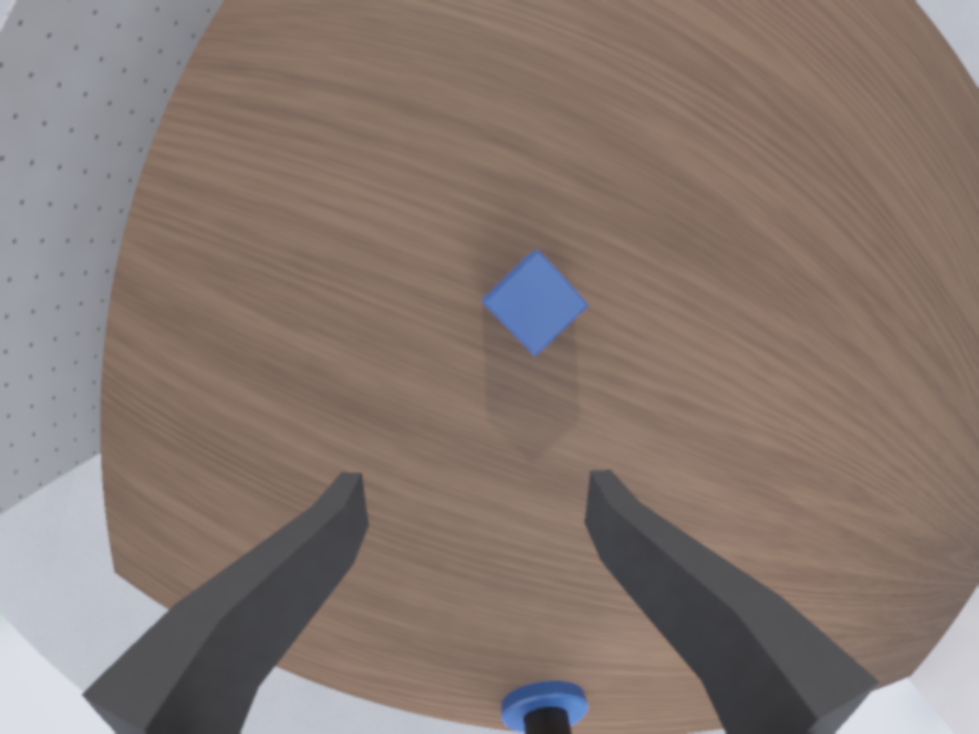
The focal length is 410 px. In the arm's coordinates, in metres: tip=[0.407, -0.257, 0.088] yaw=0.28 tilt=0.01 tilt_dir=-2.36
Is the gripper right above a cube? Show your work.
Cube: at (534, 302)
Spot straight below the gripper: (477, 383)
Gap right in the image ≈ 0.030 m
Gap up in the image ≈ 0.053 m
Image right, in the arm's axes = (cos(yaw), sin(yaw)) = (cos(0.28), sin(0.28)) = (0.961, 0.276)
Image up, in the arm's axes = (-sin(yaw), cos(yaw)) = (-0.276, 0.961)
Move = gap right × image right + gap up × image up = 0.030 × (0.961, 0.276) + 0.053 × (-0.276, 0.961) = (0.014, 0.059) m
Goal = tip + move = (0.407, -0.257) + (0.014, 0.059) = (0.421, -0.198) m
Length of the move = √(0.014² + 0.059²) = 0.061 m
Lined up (within 0.02 m)? 0.061 ≥ 0.02, so no
